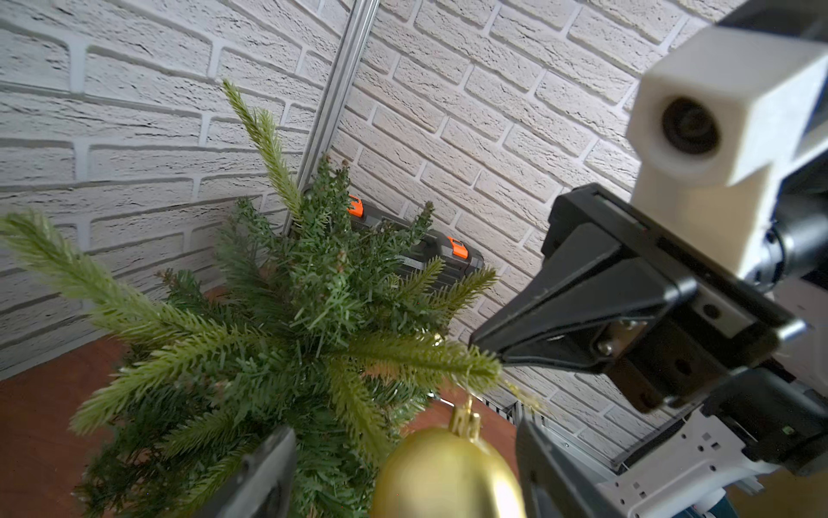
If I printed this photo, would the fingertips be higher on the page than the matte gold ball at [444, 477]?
yes

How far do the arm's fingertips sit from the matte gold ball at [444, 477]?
0.016m

